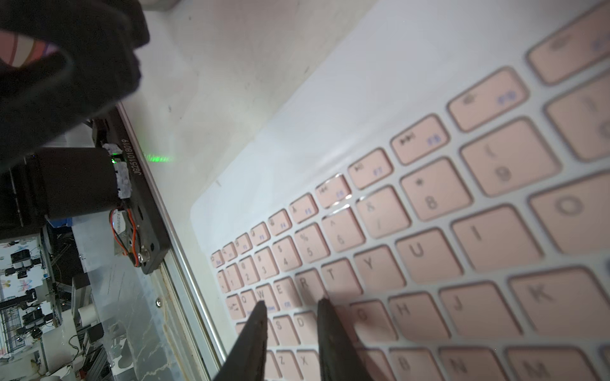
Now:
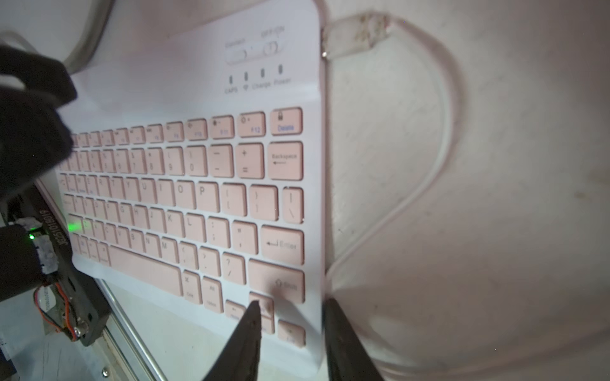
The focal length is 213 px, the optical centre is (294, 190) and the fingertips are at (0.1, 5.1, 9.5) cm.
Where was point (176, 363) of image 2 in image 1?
[228, 311]
